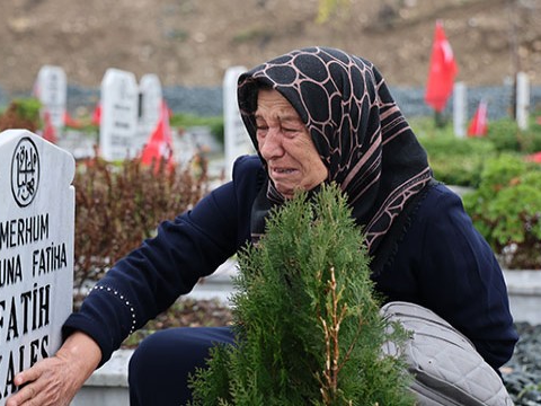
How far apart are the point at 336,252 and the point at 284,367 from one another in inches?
8.5

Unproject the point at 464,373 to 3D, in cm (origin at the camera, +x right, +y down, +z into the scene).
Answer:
(39, 34, 197)

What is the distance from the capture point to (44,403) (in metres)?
1.99

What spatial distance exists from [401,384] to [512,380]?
6.91 ft

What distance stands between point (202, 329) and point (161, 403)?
20 centimetres

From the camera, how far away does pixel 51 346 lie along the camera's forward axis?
2144 mm

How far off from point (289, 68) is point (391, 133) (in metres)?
0.30

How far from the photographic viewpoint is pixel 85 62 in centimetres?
3736

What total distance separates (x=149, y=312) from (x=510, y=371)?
6.54ft

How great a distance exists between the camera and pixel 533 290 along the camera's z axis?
4.82 meters

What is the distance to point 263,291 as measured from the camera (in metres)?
1.64

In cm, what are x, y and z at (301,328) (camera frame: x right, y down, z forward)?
(5, 21, 161)

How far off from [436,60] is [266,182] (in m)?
13.3

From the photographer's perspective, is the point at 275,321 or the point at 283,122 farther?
the point at 283,122

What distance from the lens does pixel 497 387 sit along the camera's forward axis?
2015 mm

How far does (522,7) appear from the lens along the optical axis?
121 ft

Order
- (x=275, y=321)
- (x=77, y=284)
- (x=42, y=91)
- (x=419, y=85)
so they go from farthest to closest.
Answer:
(x=419, y=85) > (x=42, y=91) > (x=77, y=284) > (x=275, y=321)

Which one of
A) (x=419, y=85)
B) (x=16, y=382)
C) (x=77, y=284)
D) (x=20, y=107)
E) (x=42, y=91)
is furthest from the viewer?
(x=419, y=85)

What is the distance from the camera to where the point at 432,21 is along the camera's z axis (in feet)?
120

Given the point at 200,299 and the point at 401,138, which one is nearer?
the point at 401,138

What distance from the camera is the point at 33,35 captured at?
3863 centimetres

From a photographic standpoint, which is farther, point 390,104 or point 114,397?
point 114,397

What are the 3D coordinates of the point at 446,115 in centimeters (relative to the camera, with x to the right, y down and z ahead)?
(460, -228, 2584)
